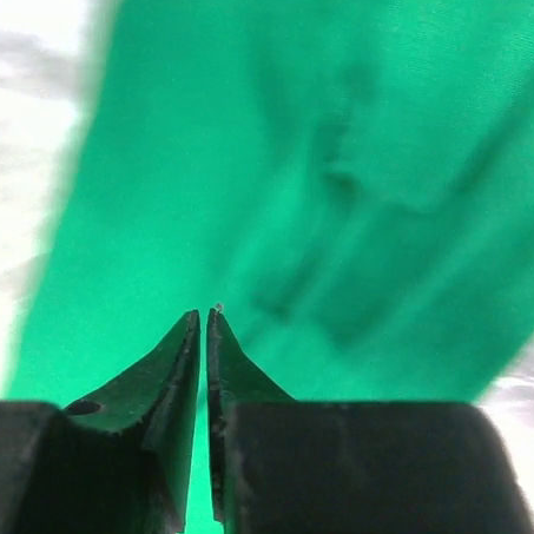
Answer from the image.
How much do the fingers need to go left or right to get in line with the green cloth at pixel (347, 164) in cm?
Right: 5.1 centimetres.
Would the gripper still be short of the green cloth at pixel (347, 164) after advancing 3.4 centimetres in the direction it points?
Yes.
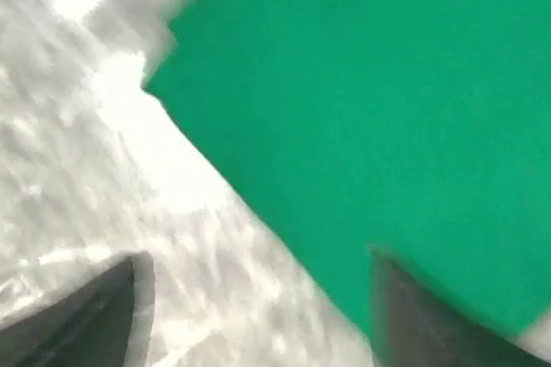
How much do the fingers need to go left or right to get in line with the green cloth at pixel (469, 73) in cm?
Right: 8.3 centimetres.
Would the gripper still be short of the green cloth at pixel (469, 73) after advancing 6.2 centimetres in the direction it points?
Yes.
